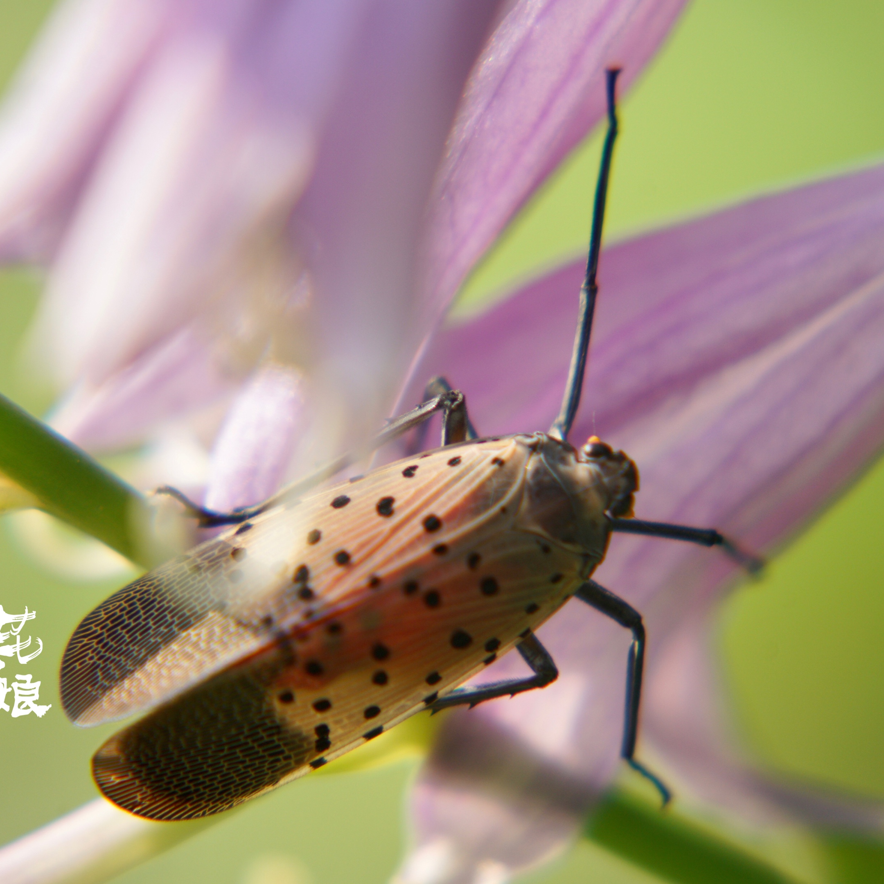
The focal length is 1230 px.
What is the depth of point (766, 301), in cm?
4.4
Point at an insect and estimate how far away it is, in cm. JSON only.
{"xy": [358, 600], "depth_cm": 4.3}
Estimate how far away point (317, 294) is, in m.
0.034
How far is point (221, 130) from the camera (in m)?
0.034
